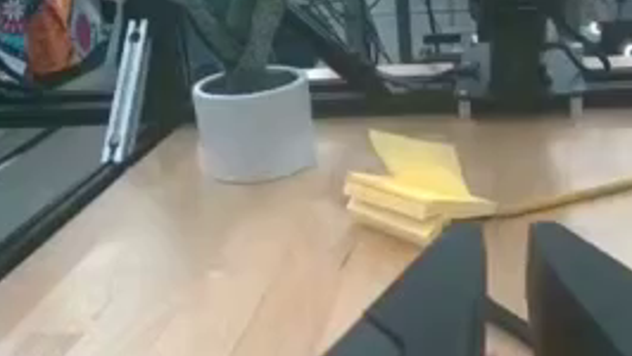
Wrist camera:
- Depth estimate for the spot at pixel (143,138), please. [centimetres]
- 77.6 cm
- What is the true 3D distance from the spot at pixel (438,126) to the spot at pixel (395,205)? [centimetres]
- 22.8 cm
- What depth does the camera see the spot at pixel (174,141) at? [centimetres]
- 77.6 cm
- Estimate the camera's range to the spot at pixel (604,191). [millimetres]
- 543 mm
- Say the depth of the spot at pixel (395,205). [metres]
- 0.512 m
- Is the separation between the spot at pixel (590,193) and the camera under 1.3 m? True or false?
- true
